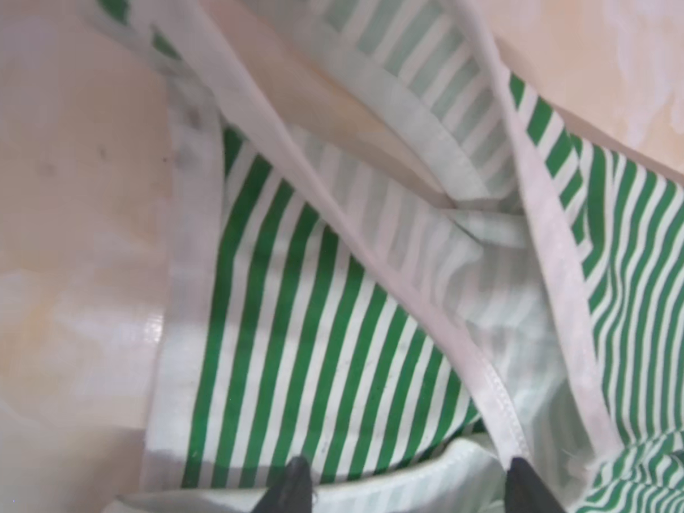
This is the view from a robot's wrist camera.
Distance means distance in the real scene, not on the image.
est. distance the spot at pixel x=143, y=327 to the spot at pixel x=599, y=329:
6 in
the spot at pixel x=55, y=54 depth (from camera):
4 in
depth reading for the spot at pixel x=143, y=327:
5 in
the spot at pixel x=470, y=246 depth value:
5 in
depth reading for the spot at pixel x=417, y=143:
4 in
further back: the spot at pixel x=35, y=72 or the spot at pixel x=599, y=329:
the spot at pixel x=599, y=329
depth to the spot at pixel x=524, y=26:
4 in
